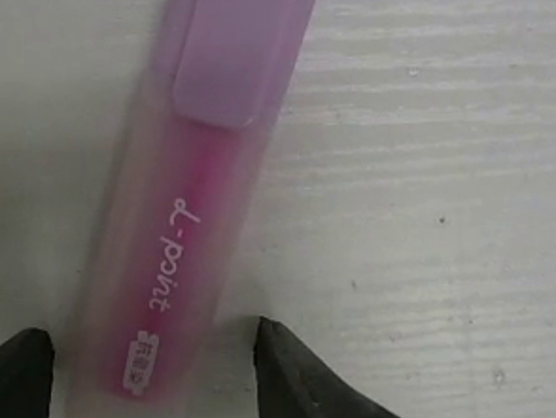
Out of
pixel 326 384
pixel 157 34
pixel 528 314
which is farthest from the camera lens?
pixel 528 314

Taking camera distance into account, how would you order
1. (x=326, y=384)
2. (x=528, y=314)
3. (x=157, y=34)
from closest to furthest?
(x=326, y=384), (x=157, y=34), (x=528, y=314)

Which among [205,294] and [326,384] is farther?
[205,294]

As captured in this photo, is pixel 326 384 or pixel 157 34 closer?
pixel 326 384

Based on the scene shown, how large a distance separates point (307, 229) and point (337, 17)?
0.039m

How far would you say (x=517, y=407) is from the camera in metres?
0.161

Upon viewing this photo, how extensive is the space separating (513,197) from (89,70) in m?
0.083

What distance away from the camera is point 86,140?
13.6 cm

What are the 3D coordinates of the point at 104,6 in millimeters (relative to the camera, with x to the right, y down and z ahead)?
(-31, -36, 131)

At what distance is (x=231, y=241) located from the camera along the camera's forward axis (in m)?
0.142

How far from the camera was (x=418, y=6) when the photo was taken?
13.7 cm

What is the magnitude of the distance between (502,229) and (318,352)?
43mm

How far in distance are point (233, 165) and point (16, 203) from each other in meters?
0.042

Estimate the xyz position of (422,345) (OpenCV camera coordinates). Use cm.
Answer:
(2.9, 2.8, 15.5)

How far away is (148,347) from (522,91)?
0.083 meters

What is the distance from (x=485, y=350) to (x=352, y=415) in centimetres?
7.0

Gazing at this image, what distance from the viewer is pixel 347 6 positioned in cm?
13.6

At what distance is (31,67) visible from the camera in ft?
0.432

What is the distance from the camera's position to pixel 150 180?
13.4 centimetres

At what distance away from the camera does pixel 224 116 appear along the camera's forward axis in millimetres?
130

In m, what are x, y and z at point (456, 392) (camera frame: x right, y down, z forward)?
(0.037, 0.038, 0.159)

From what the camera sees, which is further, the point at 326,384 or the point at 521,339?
the point at 521,339

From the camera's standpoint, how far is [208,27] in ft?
0.413
